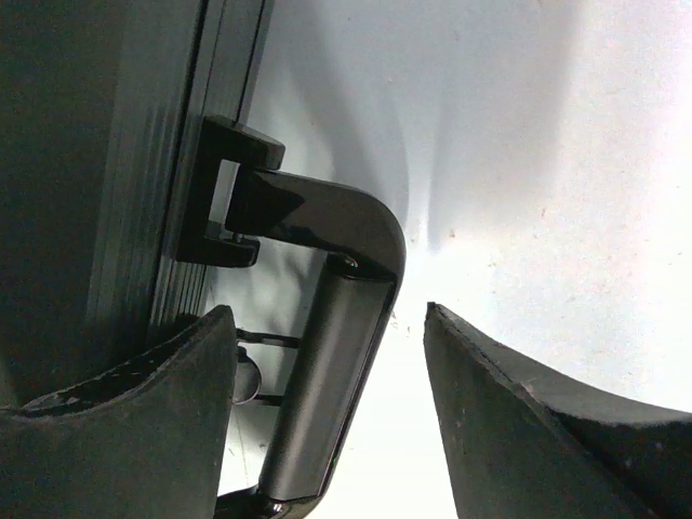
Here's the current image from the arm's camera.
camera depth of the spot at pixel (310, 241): 134 millimeters
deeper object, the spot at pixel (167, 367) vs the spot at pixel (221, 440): The spot at pixel (221, 440)
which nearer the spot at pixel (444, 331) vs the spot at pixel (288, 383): The spot at pixel (444, 331)
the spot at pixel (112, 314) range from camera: 93 millimeters
